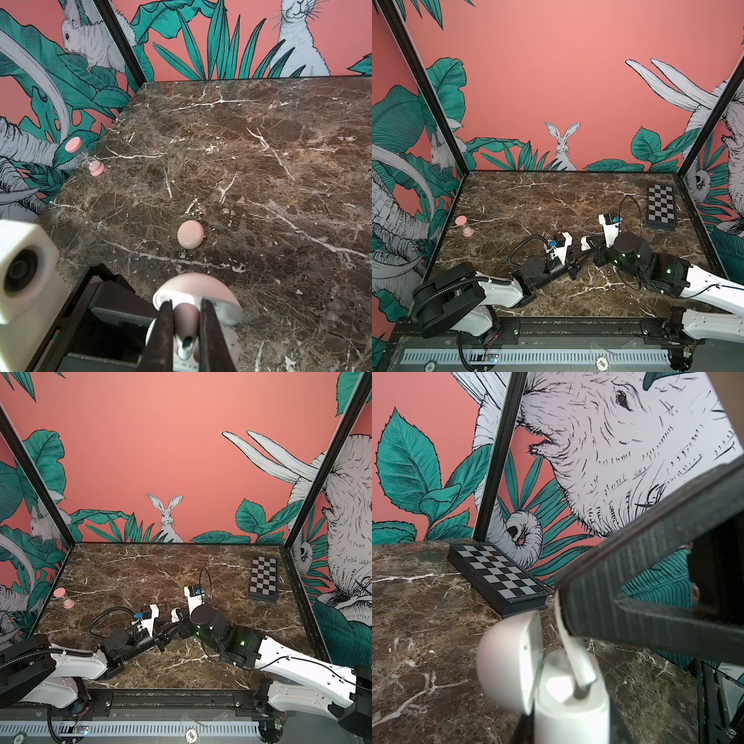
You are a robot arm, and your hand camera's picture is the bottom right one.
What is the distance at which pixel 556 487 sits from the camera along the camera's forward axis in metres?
0.737

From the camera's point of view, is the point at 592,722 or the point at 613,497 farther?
the point at 613,497

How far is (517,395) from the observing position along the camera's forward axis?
750 mm

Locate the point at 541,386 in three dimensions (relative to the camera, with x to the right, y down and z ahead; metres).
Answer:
(-0.044, -0.452, 0.727)

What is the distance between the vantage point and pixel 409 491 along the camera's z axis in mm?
635

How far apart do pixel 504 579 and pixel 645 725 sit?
36.0 cm

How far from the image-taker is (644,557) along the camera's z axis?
69 millimetres

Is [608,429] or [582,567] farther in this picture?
[608,429]

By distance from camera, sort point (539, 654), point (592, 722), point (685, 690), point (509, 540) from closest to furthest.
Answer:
point (592, 722)
point (539, 654)
point (685, 690)
point (509, 540)

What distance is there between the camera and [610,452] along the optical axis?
652 millimetres

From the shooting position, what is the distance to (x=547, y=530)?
0.765 metres

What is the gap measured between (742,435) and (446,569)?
0.582 m

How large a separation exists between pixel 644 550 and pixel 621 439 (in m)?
0.644

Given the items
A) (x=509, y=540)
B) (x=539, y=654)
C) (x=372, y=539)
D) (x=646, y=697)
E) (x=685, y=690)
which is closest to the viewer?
(x=539, y=654)

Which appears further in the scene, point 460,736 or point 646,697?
point 646,697

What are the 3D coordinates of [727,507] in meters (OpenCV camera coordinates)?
(0.045, -0.012, 0.066)

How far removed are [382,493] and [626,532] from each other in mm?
666

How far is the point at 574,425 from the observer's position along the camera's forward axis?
690 millimetres

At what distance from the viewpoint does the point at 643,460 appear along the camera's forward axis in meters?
0.614

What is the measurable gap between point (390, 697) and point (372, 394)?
51.6 centimetres

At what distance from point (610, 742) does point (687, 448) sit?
635mm

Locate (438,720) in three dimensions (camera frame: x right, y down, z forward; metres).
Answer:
(-0.131, 0.169, 0.283)

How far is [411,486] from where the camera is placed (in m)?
0.634
